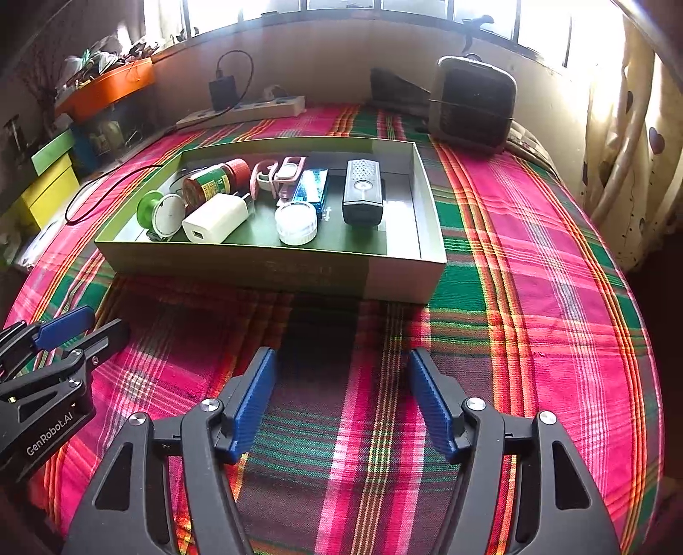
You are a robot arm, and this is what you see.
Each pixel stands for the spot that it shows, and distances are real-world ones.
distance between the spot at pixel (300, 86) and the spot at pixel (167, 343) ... 52.5 centimetres
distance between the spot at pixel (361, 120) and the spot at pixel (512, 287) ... 34.5 centimetres
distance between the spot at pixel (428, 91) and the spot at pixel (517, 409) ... 52.7 centimetres
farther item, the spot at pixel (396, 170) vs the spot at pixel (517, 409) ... the spot at pixel (396, 170)
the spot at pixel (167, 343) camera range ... 12.8 centimetres
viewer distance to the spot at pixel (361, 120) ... 35.8 centimetres
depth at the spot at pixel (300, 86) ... 41.6 centimetres
